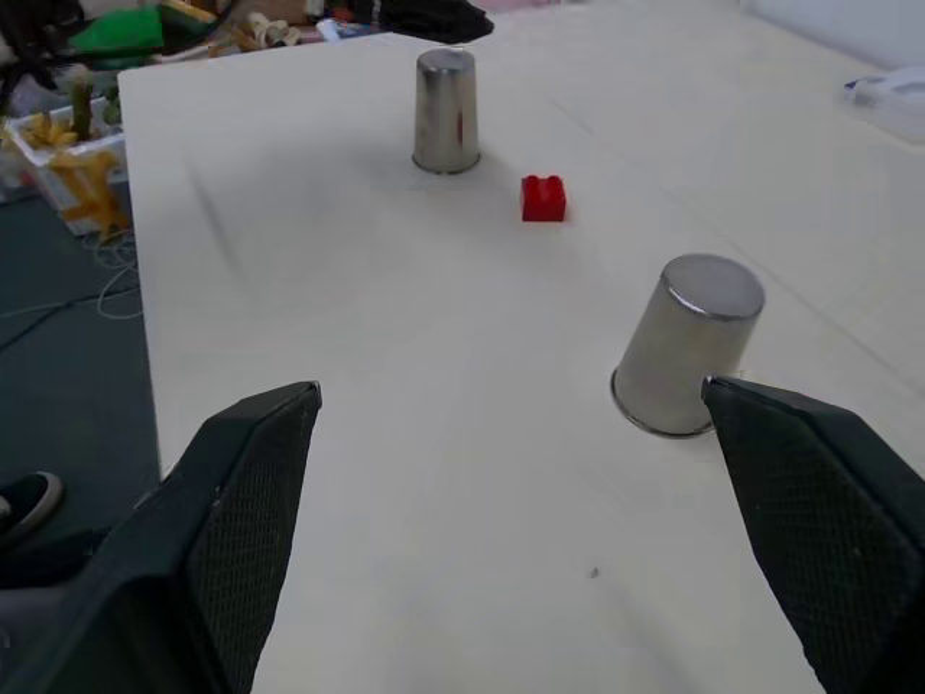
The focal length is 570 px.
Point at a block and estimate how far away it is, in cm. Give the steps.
Pixel: (545, 197)
Edges: (522, 198), (565, 198)
Size in pixels = 565 − 522 = 43 px
True size ≈ 3.2 cm
Distance from the camera = focal length × true size ÷ size in pixels = 570 × 3.2 ÷ 43 = 42.4 cm
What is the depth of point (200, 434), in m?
0.074
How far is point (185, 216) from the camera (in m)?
0.429
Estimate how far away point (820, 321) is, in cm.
35.5
